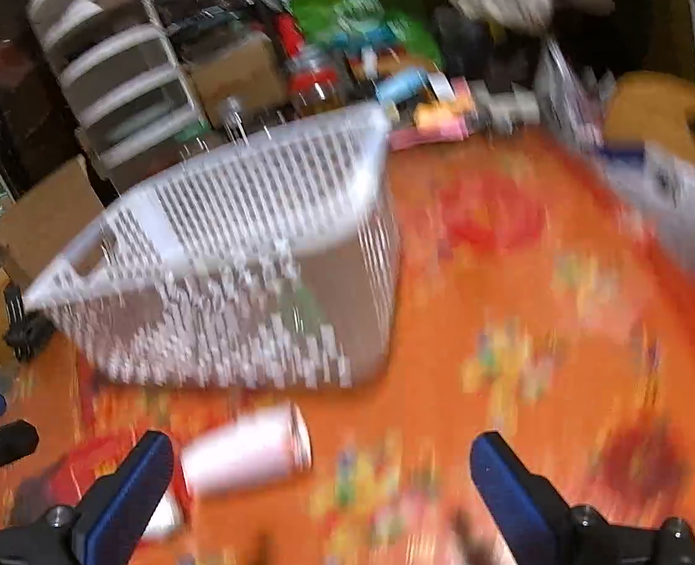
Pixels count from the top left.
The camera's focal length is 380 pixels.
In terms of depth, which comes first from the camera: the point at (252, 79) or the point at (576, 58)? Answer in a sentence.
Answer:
The point at (576, 58) sits closer.
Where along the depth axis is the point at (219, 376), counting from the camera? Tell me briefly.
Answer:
Roughly 25.4 cm.
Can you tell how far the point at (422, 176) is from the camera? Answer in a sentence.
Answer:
I'd say 46.8 cm.
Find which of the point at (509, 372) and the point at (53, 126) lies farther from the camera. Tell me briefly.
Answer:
Farther: the point at (53, 126)
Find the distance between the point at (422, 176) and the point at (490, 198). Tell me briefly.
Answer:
About 11.0 cm apart.
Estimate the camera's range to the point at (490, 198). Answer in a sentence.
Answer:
That's 38.6 cm.
